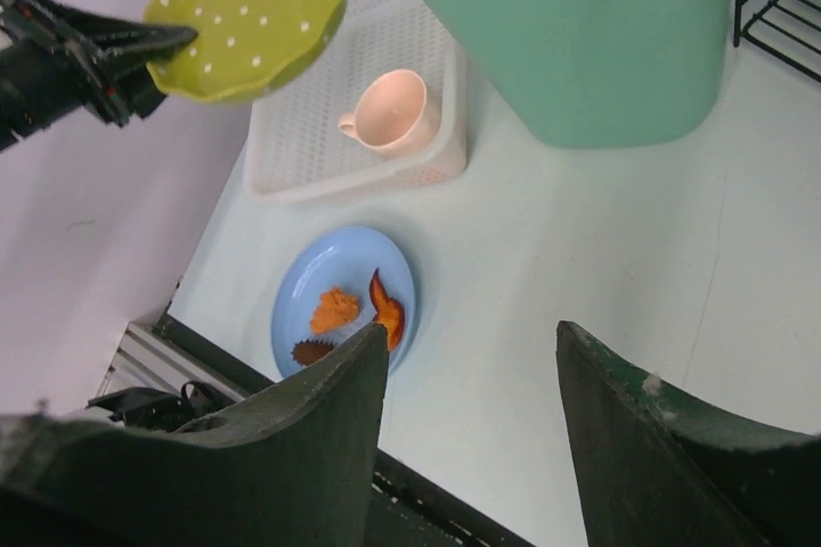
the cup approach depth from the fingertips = 15 inches.
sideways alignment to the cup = Left 3 inches.
